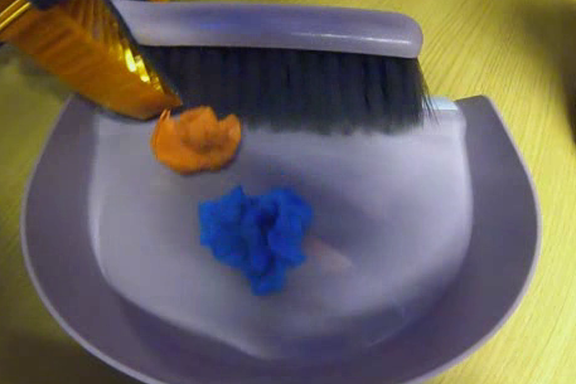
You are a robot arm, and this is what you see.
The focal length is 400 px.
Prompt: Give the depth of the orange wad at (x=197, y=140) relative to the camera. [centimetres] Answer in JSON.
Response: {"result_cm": 16.3}

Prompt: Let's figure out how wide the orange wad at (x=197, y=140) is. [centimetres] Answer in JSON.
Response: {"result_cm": 4.0}

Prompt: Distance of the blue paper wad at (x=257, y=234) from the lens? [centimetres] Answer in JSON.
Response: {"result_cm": 15.7}

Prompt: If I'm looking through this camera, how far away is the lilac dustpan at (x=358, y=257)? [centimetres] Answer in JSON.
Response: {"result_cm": 15.9}

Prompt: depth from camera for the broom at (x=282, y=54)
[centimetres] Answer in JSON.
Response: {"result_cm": 15.6}

